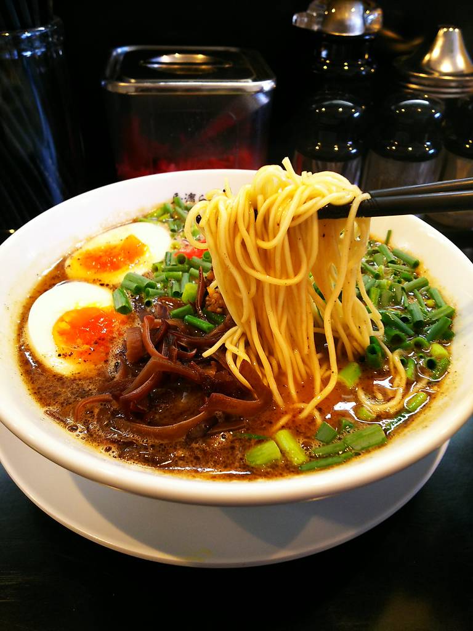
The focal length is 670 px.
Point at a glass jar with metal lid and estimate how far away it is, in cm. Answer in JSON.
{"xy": [186, 108], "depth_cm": 40.7}
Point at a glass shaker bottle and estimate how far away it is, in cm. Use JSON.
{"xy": [405, 143], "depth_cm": 41.4}
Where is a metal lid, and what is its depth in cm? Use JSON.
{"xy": [186, 70], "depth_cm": 41.4}
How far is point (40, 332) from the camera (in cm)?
32.2
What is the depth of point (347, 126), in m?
0.409
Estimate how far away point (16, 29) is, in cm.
36.7
